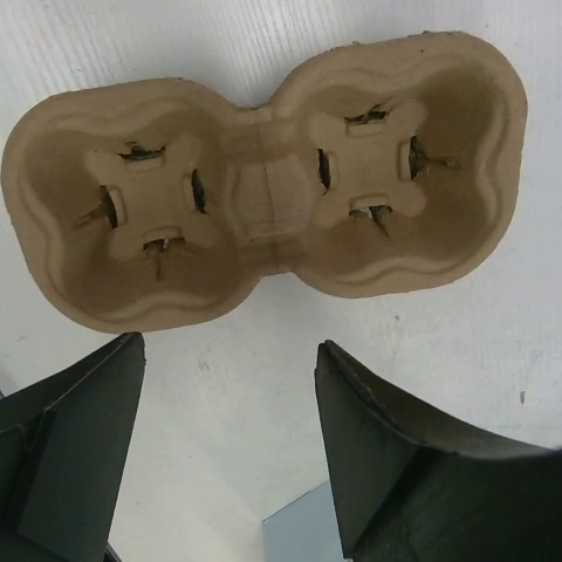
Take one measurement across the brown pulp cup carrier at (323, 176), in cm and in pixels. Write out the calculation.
Physical size ≈ 20.4 cm
Edge pixels: (14, 225), (521, 145)
Size in the image = √((521 − 14)² + (225 − 145)²) = 513 px
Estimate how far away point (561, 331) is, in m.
0.313
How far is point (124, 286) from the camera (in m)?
0.219
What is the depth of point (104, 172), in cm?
22.0
